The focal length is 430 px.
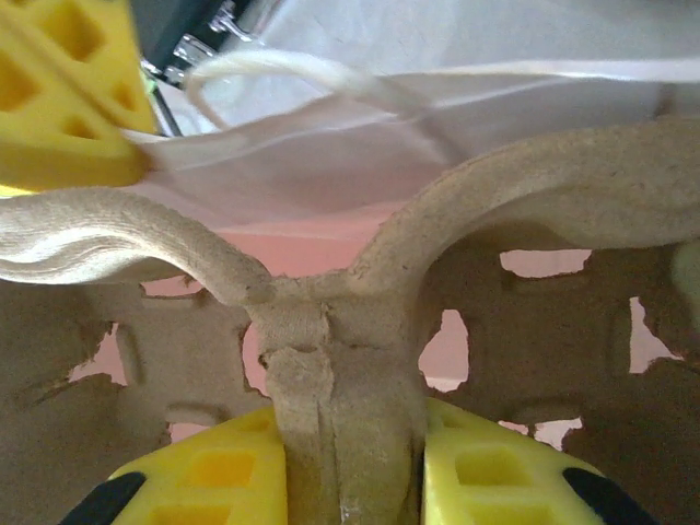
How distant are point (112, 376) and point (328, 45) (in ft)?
1.257

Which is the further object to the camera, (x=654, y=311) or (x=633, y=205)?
(x=654, y=311)

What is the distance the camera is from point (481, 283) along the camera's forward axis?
0.329ft

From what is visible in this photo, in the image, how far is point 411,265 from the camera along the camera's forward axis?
0.068 m

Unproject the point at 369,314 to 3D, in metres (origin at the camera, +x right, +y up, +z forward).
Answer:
(0.004, -0.008, 0.071)

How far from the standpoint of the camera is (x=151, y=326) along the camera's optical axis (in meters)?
0.119

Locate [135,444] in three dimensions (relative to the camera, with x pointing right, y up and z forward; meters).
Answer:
(-0.062, -0.053, 0.126)

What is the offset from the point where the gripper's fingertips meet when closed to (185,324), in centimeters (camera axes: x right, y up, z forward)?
(-4.4, 1.9, 2.3)

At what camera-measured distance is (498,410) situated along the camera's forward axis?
10.5 centimetres

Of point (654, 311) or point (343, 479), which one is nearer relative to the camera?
point (343, 479)

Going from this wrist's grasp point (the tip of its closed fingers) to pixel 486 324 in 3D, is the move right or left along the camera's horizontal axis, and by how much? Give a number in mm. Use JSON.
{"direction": "right", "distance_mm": 32}

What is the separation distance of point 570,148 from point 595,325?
0.183 feet

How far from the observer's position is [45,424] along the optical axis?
114mm

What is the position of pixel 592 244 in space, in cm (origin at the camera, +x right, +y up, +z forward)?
(5.0, 0.4, 8.7)

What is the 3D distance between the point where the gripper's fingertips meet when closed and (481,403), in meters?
0.034

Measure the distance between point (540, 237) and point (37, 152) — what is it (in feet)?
0.348

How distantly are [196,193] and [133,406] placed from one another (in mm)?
65

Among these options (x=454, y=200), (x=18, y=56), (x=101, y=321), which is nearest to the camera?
(x=454, y=200)

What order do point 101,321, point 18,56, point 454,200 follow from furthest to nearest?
point 101,321
point 18,56
point 454,200

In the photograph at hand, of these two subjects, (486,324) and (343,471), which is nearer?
(343,471)

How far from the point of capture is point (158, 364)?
12.1 centimetres

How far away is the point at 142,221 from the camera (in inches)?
2.68

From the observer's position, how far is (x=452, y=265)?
3.93 inches

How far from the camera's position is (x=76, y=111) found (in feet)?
0.300

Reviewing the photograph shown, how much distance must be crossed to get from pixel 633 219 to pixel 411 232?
42mm

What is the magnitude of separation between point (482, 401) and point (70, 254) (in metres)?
0.096

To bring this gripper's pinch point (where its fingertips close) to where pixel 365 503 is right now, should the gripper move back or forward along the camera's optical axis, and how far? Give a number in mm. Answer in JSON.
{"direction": "back", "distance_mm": 22}
